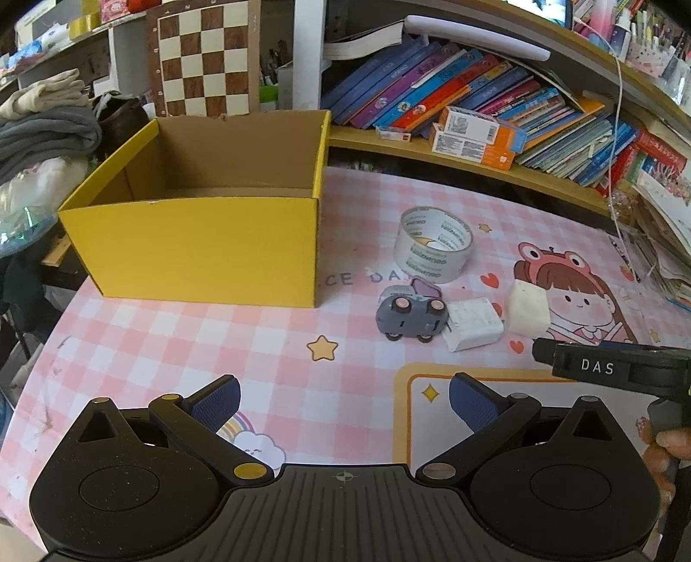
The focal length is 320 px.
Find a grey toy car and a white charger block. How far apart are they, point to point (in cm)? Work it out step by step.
Grey toy car: at (409, 311), depth ≈ 25.7 cm
White charger block: at (473, 324), depth ≈ 26.9 cm
Difference across the image ≈ 6.3 cm
Depth difference = 26.9 - 25.7 = 1.2 cm
Distance = √(difference across the image² + depth difference²) = √(6.3² + 1.2²) = 6.4 cm
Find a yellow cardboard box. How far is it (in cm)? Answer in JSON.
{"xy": [202, 209], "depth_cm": 21.0}
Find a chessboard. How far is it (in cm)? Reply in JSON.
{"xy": [202, 43], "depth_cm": 26.9}
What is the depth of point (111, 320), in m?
0.263
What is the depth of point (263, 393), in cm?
23.9
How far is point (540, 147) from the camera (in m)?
0.485
